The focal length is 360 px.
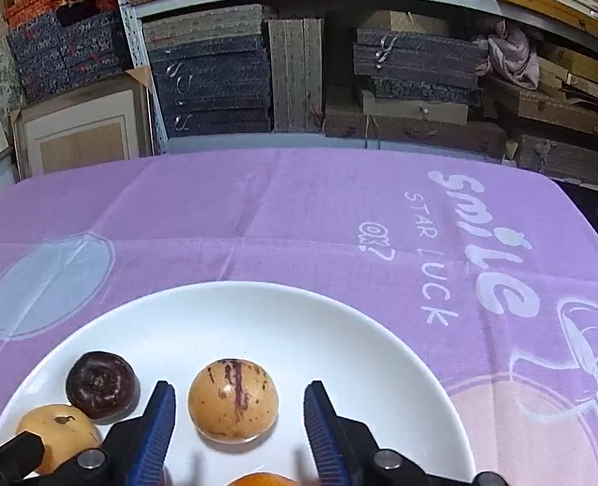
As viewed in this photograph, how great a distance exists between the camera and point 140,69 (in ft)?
3.306

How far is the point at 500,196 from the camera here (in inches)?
15.72

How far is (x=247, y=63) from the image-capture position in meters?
1.054

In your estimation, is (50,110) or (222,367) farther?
(50,110)

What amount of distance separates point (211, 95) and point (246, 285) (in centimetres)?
107.1

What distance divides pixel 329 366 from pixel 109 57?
134.3cm

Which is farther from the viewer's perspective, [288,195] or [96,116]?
[96,116]

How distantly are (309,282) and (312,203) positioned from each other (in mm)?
119

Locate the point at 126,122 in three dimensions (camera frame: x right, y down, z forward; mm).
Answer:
(-551, -423, 1060)

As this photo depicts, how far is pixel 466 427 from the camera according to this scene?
7.00 inches

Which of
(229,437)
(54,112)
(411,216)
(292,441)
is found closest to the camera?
(229,437)

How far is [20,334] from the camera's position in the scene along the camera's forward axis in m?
0.236

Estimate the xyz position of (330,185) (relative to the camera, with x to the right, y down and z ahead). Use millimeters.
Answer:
(36, -65, 406)

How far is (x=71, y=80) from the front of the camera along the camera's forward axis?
43.62 inches

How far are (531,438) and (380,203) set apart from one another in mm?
267

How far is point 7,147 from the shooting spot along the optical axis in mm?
1102

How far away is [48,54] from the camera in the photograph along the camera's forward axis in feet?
3.416

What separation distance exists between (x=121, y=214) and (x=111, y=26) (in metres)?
1.072

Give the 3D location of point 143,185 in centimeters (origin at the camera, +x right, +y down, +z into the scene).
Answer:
(-19.8, -8.0, 43.6)

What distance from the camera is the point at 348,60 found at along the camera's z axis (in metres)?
1.100

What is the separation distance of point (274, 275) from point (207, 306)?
0.080 meters

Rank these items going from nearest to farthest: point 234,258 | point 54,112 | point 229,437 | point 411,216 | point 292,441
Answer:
1. point 229,437
2. point 292,441
3. point 234,258
4. point 411,216
5. point 54,112

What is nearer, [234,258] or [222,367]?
[222,367]
